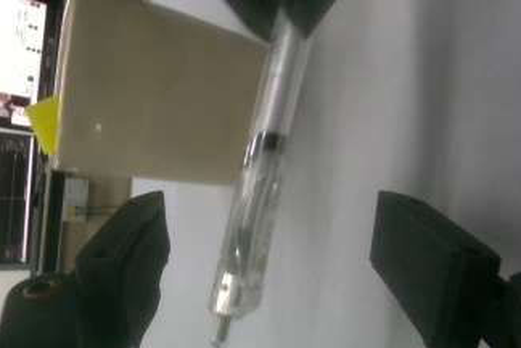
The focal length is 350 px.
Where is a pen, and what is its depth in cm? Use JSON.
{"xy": [242, 265], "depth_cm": 10.3}
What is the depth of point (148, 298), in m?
0.084
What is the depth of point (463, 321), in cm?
6.8
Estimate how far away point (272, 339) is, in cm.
18.7
